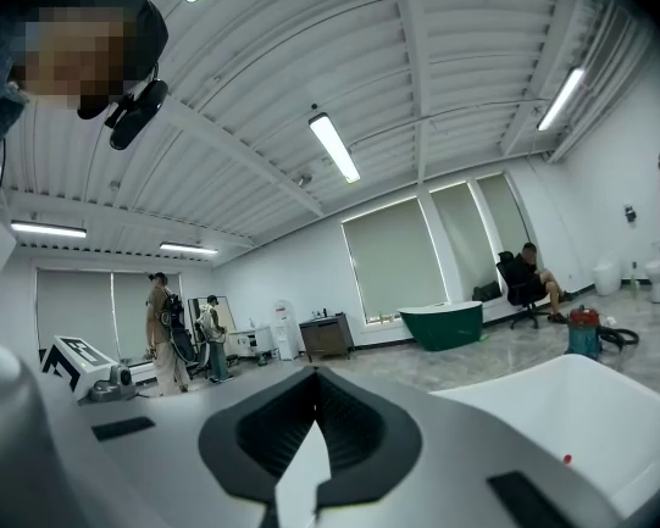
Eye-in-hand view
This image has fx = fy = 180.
Need depth of point (231, 283) from the camera.
4.72 metres

How far does the camera sit from point (392, 156)?
2.67 metres

Where along the depth axis is point (258, 334), counting from the camera?
3.84 metres

Is point (233, 346) nearer the camera than point (330, 332), or is it the reverse?
point (330, 332)

distance camera point (281, 203)
3.21 metres

How far is point (323, 321) from me, looking through this camera?
3.16 metres

Find the real distance, not the image one, between point (231, 283) and point (392, 156).
4.85 metres

